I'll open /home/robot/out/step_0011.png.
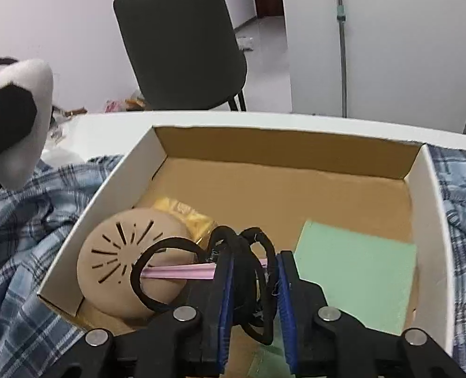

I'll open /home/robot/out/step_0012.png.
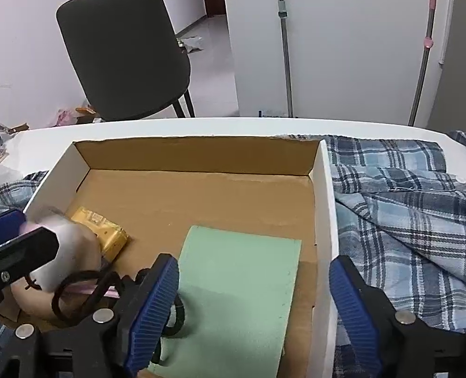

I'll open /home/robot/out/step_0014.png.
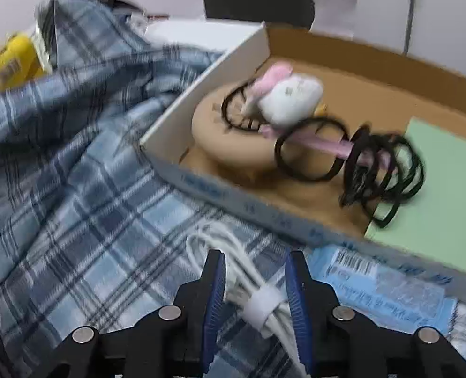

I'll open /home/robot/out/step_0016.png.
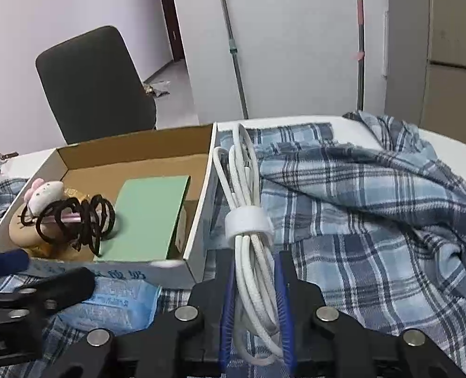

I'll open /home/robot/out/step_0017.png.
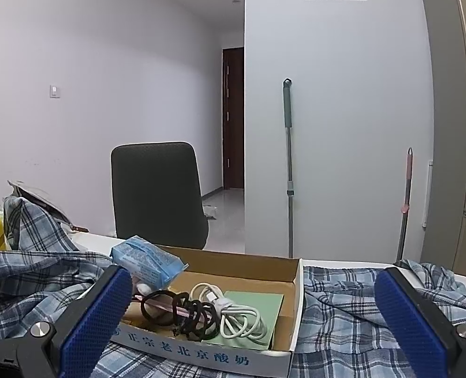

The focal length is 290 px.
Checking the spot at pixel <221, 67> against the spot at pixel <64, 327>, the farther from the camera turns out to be the spot at pixel <221, 67>.
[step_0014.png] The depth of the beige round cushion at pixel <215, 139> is 17.4 cm.
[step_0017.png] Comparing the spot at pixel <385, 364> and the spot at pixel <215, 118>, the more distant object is the spot at pixel <215, 118>.
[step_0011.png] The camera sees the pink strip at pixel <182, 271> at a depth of 13.7 cm.
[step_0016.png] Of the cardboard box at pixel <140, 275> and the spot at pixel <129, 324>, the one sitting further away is the cardboard box at pixel <140, 275>.
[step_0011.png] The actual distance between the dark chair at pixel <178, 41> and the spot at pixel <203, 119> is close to 66.6 cm.
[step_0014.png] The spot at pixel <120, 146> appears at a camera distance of 21.6 cm.
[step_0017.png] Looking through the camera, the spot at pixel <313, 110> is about 132.5 cm away.
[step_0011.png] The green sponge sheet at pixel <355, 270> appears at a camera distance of 14.2 cm.
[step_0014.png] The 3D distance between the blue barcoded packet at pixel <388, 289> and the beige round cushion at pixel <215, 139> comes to 13.0 cm.
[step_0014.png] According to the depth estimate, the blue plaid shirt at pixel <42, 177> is 20.4 cm from the camera.
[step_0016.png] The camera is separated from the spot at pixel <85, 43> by 83.2 cm.
